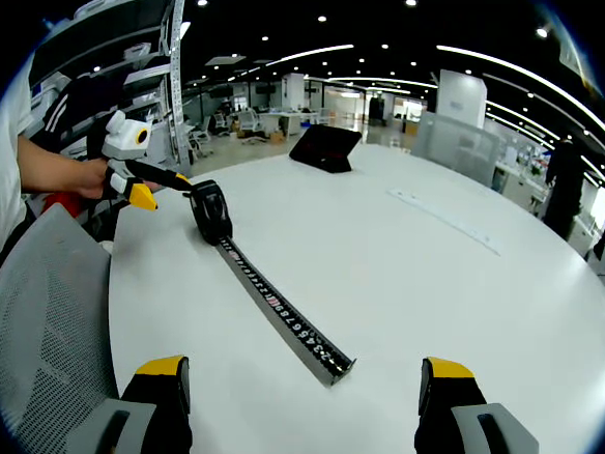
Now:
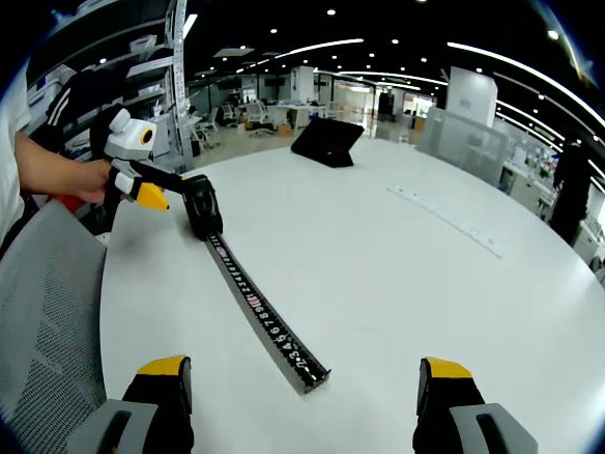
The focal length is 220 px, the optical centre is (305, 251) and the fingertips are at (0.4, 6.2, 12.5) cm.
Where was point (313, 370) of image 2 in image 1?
[338, 361]
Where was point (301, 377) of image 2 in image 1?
[328, 369]
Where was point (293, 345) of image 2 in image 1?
[316, 340]
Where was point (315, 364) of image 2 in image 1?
[339, 356]
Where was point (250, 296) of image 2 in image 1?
[268, 296]
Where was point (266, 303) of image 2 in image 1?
[285, 302]
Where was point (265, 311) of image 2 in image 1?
[285, 309]
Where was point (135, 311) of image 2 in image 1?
[145, 315]
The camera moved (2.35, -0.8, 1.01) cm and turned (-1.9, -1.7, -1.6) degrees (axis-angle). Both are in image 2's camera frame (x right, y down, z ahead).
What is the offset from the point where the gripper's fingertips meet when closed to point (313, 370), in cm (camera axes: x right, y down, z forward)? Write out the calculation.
In image 1: (338, 361)
Lens distortion: too large to triangulate
Depth by eye ≈ 15.8 cm
Right of the camera ≈ 0.6 cm
Down from the camera ≈ 9.5 cm
Offset = (right, down, depth) − fingertips = (0.6, 9.5, 15.8) − (0.4, 6.2, 12.5) = (0.2, 3.3, 3.3) cm
Between the fingers? no
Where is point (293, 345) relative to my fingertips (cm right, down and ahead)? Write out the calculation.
In image 1: (316, 340)
Lens distortion: small
Corrected for the turn = (316, 340) rotated by (1.9, 1.7, 1.6) degrees = (320, 332)
Disparity in x = 320 − 293 = 27 px
Pixels from centre = 320 − 305 = 15 px
Depth = (focal length × move right − pixels from centre × move ahead) ÷ disparity = (220 × 2.35 − 15 × 1.01) ÷ 27 = (517 − 15.15) ÷ 27 = 501.85 ÷ 27 = 18.6 cm
Right of the camera ≈ -1.1 cm
Down from the camera ≈ 8.6 cm
Offset = (right, down, depth) − fingertips = (-1.1, 8.6, 18.6) − (0.4, 6.2, 12.5) = (-1.5, 2.4, 6.1) cm
Between the fingers? no
